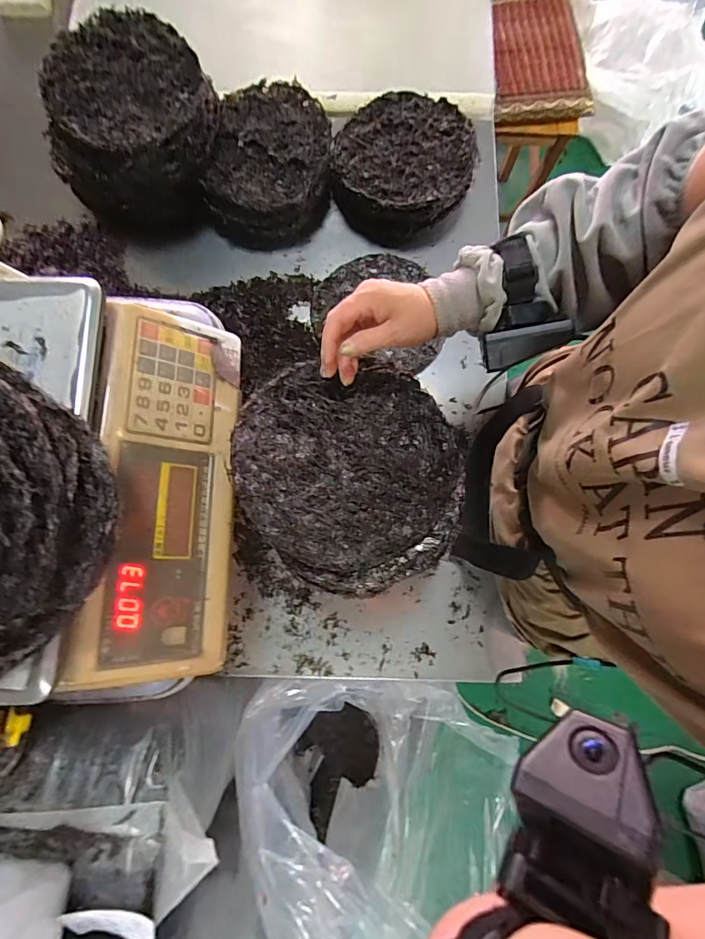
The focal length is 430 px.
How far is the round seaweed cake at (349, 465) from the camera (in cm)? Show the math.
Edges: (231, 475), (463, 475)
Actual size ≈ 20.9 cm
Apparent size = 463 − 231 = 232 px
Depth = focal length × actual size / apparent size = 430 × 20.9 / 232 = 38.7 cm
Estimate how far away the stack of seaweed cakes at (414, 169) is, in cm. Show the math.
Edges: (402, 91), (402, 247)
Actual size ≈ 23.6 cm
Apparent size = 247 − 91 = 156 px
Depth = focal length × actual size / apparent size = 430 × 23.6 / 156 = 65.1 cm
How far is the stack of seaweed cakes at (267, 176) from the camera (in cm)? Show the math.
Edges: (263, 80), (264, 250)
Actual size ≈ 25.8 cm
Apparent size = √((264 − 263)² + (250 − 80)²) = 170 px
Depth = focal length × actual size / apparent size = 430 × 25.8 / 170 = 65.3 cm
